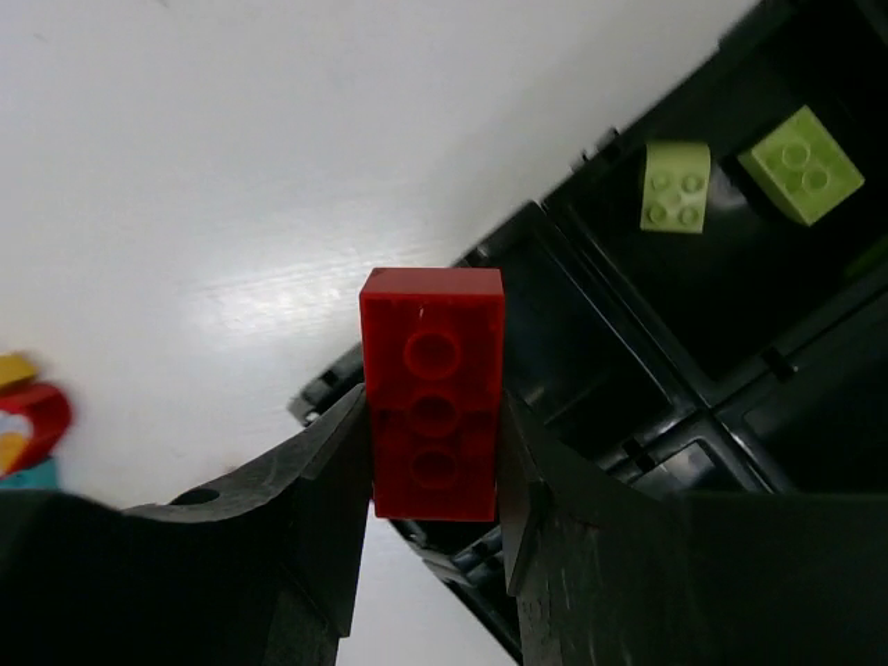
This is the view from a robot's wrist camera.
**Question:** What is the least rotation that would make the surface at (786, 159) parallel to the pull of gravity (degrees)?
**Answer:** 87

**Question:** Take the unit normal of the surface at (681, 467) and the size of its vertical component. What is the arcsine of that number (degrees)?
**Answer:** 86

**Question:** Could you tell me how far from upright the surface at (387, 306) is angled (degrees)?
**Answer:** 82

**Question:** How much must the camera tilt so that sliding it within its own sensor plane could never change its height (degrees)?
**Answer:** 13

